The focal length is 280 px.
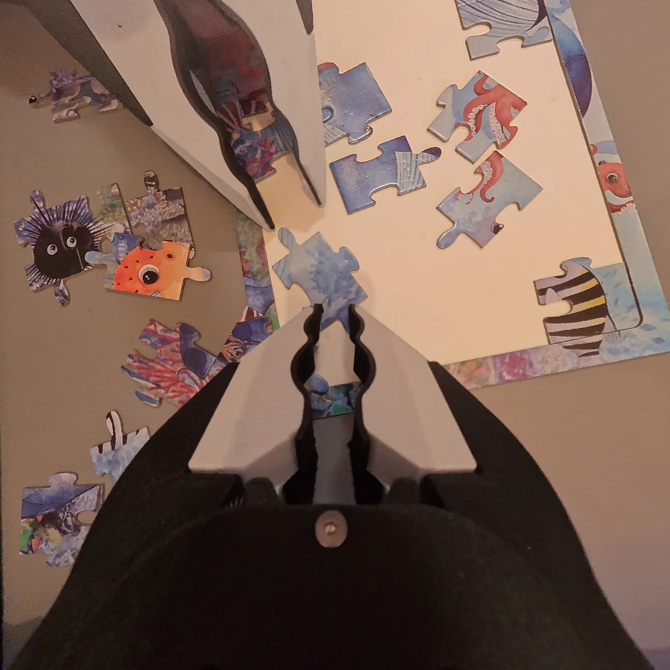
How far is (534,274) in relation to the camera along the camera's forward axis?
15.2cm

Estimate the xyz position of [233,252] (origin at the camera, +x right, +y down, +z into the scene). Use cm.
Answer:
(-5.9, -4.8, 16.4)

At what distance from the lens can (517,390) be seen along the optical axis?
0.147 m

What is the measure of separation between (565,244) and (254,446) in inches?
7.23

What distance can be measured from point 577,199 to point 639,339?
0.081 metres

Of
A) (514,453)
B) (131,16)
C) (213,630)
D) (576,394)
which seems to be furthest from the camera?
(576,394)

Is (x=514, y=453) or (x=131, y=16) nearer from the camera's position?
(x=514, y=453)

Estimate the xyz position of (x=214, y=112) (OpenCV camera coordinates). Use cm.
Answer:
(-7.3, -13.4, 16.9)

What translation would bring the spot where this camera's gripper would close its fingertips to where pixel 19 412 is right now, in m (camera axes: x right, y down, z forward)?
(-0.183, 0.060, 0.010)

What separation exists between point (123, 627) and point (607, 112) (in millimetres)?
272

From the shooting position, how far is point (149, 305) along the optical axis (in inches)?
6.49

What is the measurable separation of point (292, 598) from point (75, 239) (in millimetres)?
221

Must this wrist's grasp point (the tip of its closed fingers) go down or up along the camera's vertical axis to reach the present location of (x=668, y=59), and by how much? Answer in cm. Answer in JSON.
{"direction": "up", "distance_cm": 13.9}

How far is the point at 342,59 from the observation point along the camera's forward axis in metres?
0.170

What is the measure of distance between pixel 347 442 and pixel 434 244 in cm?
11.9

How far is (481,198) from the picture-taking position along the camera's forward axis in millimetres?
157

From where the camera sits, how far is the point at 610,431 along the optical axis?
0.142 meters

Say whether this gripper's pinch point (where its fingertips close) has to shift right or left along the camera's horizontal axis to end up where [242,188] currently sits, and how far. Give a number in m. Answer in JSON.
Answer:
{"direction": "left", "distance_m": 0.046}

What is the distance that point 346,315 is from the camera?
15.6 cm

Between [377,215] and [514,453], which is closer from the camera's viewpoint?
[514,453]

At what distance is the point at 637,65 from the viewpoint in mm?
158

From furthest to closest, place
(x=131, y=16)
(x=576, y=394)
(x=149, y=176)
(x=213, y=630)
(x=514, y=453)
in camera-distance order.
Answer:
(x=149, y=176) > (x=576, y=394) > (x=131, y=16) > (x=514, y=453) > (x=213, y=630)

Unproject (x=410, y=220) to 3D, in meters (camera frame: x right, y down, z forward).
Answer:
(0.043, -0.065, 0.159)

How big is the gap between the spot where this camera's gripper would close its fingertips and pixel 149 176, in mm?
141

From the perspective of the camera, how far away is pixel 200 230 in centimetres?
16.7

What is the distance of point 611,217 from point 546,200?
34 millimetres
